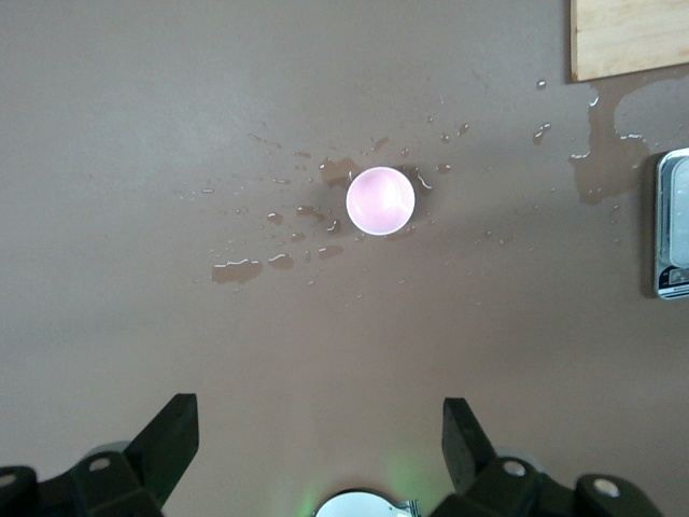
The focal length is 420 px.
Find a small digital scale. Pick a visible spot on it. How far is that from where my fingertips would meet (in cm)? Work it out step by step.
Where the fingertips would meet: at (321, 421), depth ≈ 16.4 cm
Small digital scale: at (671, 279), depth ≈ 56.4 cm
Forward = object depth - fingertip depth = 56.4 - 16.4 = 40.0 cm
Right of the fingertips ≈ 45.1 cm
Down from the fingertips ≈ -4.0 cm
Straight-line distance = sqrt(forward^2 + right^2 + down^2) = sqrt(40.0^2 + 45.1^2 + (-4.0)^2) = 60.4 cm
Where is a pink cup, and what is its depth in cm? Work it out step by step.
Position in the image: (381, 193)
Edge pixels: (347, 201), (413, 201)
Apparent size = 413 - 347 = 66 px
Actual size ≈ 7.9 cm
Distance from the camera = focal length * actual size / apparent size = 420 * 7.9 / 66 = 50.3 cm
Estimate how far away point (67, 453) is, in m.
0.67
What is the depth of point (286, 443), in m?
0.67
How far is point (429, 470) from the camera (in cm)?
68.3
